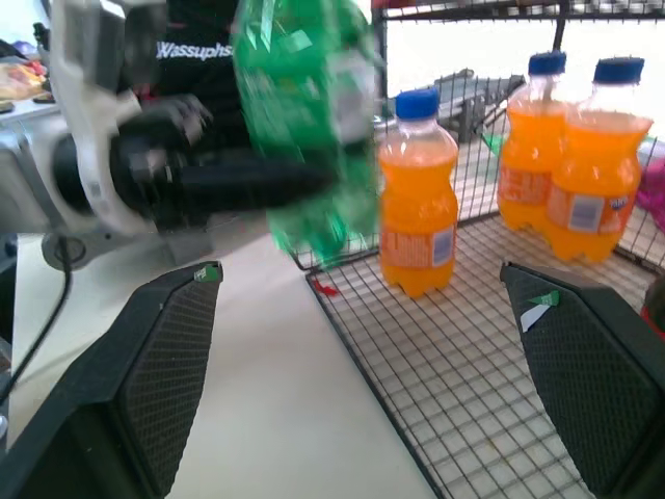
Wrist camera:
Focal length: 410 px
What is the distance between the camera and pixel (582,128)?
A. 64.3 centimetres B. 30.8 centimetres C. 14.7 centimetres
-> B
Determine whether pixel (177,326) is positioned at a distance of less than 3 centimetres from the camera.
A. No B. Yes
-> A
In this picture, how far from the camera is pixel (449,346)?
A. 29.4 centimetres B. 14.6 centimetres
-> A
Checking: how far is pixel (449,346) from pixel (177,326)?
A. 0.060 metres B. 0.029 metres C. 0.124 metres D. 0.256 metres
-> D
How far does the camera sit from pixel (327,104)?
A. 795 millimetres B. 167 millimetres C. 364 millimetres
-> B
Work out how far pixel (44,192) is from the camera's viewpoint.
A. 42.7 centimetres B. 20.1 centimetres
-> B
